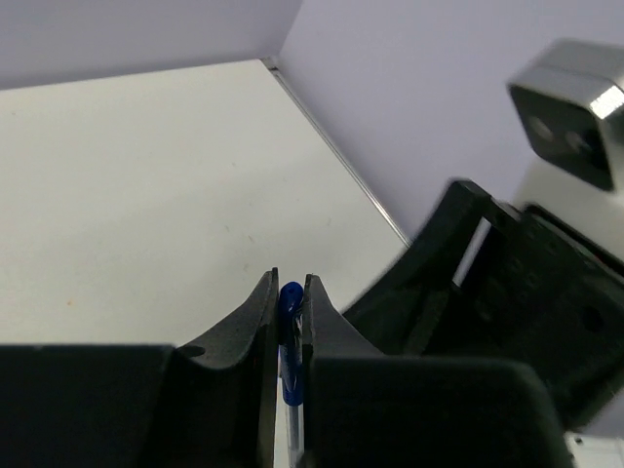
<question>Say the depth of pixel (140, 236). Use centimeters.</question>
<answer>48.5 cm</answer>
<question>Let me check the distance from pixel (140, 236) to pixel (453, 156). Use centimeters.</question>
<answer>50.9 cm</answer>
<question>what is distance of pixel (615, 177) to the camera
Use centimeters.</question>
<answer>12.9 cm</answer>
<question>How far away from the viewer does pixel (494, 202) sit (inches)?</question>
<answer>6.4 in</answer>
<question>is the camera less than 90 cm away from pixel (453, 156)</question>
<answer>yep</answer>
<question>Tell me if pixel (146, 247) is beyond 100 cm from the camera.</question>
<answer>nope</answer>
